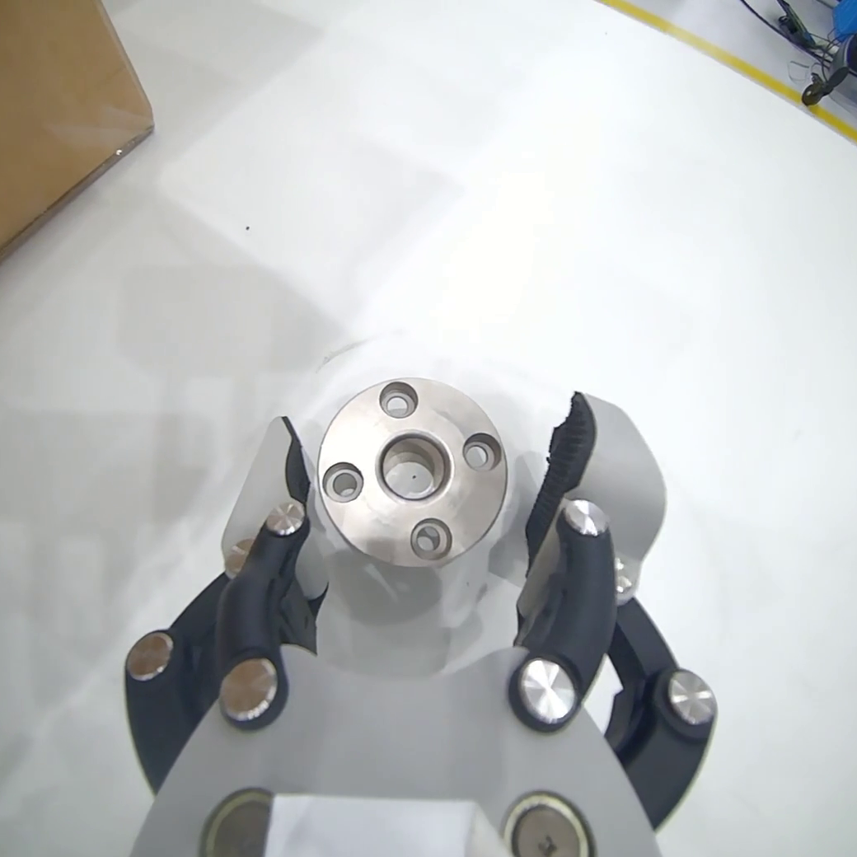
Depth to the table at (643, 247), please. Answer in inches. 7.1 inches
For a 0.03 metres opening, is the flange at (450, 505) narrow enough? no
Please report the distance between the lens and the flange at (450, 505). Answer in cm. 10.6 centimetres
